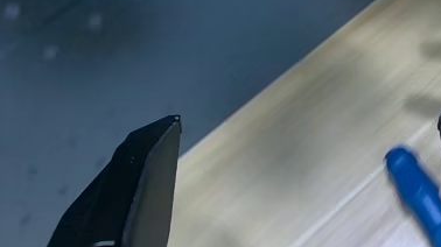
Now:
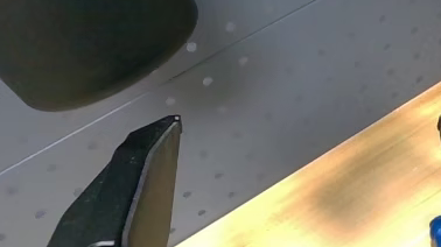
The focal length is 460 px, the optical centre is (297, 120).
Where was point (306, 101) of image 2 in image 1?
[228, 35]
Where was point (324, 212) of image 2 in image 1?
[267, 161]
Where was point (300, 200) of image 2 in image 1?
[237, 152]
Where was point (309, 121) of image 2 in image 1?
[236, 59]
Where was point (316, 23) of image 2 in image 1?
out of view
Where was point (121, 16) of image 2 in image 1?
out of view
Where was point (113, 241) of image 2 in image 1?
on the gripper
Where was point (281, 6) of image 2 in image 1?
out of view
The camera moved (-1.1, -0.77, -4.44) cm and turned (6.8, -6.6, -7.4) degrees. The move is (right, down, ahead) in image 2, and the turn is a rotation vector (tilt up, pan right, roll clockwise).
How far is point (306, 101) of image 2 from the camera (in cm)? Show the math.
Match in image 1: (228, 35)
Lens distortion: small
Without the rotation = (228, 35) rotated by (-6.8, 6.6, 7.4) degrees = (290, 86)
Disparity in x = 290 - 306 = -16 px
Pixels from centre = 290 - 297 = -7 px
Depth = (focal length · move right - pixels from centre · move ahead) / disparity = (460 · (-1.1) - (-7) · (-4.44)) / (-16) = (-506 - 31.08) / (-16) = -537.08 / (-16) = 33.6 cm
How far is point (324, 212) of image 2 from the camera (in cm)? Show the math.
Match in image 1: (267, 161)
Lens distortion: small
Without the rotation = (267, 161) rotated by (-6.8, 6.6, 7.4) degrees = (311, 216)
Disparity in x = 311 - 324 = -13 px
Pixels from centre = 311 - 297 = 14 px
Depth = (focal length · move right - pixels from centre · move ahead) / disparity = (460 · (-1.1) - 14 · (-4.44)) / (-13) = (-506 - (-62.16)) / (-13) = -443.84 / (-13) = 34.1 cm
